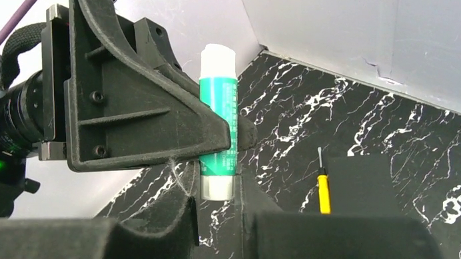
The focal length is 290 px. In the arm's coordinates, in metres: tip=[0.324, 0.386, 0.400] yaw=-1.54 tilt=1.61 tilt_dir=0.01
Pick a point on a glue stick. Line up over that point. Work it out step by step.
Glue stick: pixel (218, 78)
Spot straight below the gripper: (220, 169)
Offset right in the image: about 0.015 m
Offset up in the image: about 0.026 m
Image right, in the arm's axes = (cos(yaw), sin(yaw)) = (cos(-1.54), sin(-1.54)) = (0.031, -1.000)
Image up, in the arm's axes = (-sin(yaw), cos(yaw)) = (1.000, 0.031)
Move = offset right * image right + offset up * image up = 0.015 * (0.031, -1.000) + 0.026 * (1.000, 0.031) = (0.026, -0.014) m
Goal = tip + move = (0.324, 0.386) + (0.026, -0.014) = (0.350, 0.372) m
Distance to move = sqrt(0.026^2 + (-0.014)^2) = 0.030 m
Already lined up (within 0.02 m)? 0.030 >= 0.02, so no
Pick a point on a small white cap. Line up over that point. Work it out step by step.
Small white cap: pixel (216, 185)
Spot straight below the gripper: (220, 169)
Offset right in the image: about 0.002 m
Offset up in the image: about -0.014 m
Image right, in the arm's axes = (cos(yaw), sin(yaw)) = (cos(-1.54), sin(-1.54)) = (0.031, -1.000)
Image up, in the arm's axes = (-sin(yaw), cos(yaw)) = (1.000, 0.031)
Move = offset right * image right + offset up * image up = 0.002 * (0.031, -1.000) + (-0.014) * (1.000, 0.031) = (-0.014, -0.002) m
Goal = tip + move = (0.324, 0.386) + (-0.014, -0.002) = (0.310, 0.384) m
Distance to move = sqrt((-0.014)^2 + (-0.002)^2) = 0.014 m
Already lined up (within 0.02 m)? 0.014 < 0.02, so yes
